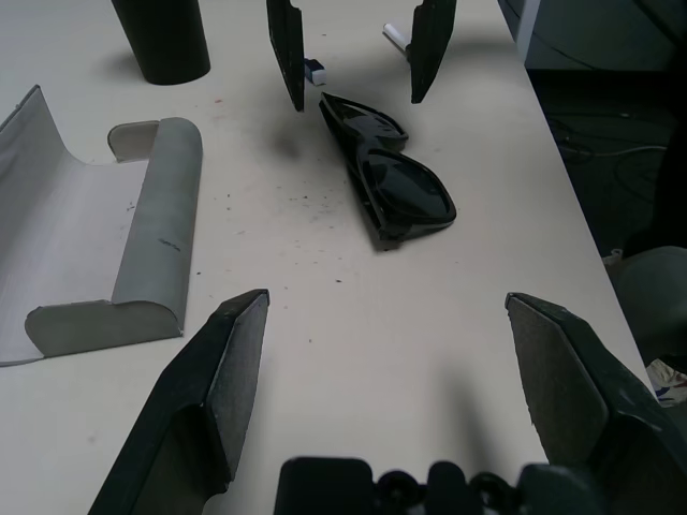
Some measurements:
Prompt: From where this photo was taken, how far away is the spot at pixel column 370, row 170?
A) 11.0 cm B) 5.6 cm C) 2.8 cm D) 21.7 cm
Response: D) 21.7 cm

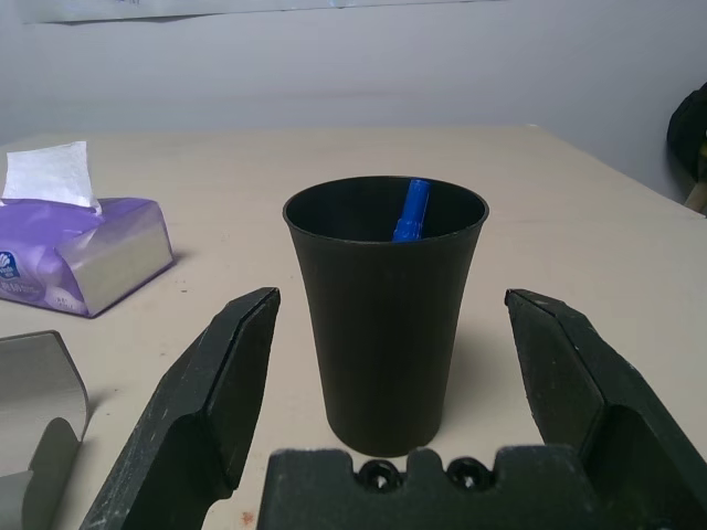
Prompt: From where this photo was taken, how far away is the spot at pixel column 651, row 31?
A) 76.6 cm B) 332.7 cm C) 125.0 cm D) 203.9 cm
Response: C) 125.0 cm

